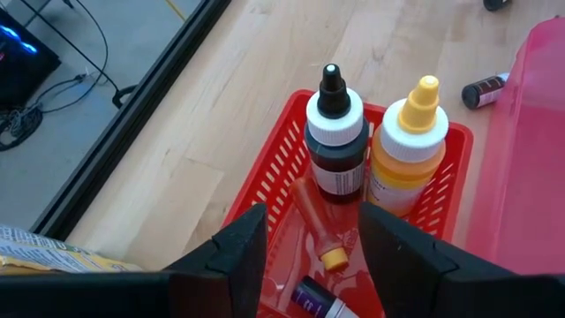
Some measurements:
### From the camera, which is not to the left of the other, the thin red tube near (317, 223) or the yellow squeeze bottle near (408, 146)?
the yellow squeeze bottle

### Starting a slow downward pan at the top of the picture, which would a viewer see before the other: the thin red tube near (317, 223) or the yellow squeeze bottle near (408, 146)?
the yellow squeeze bottle

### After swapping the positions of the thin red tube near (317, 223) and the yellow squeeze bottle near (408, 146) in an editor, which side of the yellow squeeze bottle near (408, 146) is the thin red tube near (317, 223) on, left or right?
right

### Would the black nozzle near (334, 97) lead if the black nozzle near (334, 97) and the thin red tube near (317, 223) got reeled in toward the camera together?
yes

